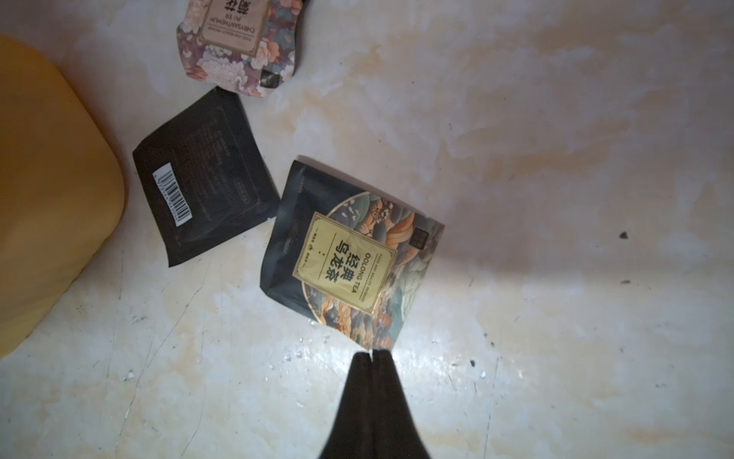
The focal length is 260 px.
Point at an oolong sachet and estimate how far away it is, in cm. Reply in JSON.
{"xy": [349, 254], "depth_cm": 14.6}
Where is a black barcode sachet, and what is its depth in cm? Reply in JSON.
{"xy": [202, 191], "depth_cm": 16.4}
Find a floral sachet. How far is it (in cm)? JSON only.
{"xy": [239, 44], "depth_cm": 14.2}
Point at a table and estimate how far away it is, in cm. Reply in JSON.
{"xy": [556, 158], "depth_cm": 12.2}
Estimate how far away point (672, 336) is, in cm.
11.8
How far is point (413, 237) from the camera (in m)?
0.14
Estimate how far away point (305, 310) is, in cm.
15.7
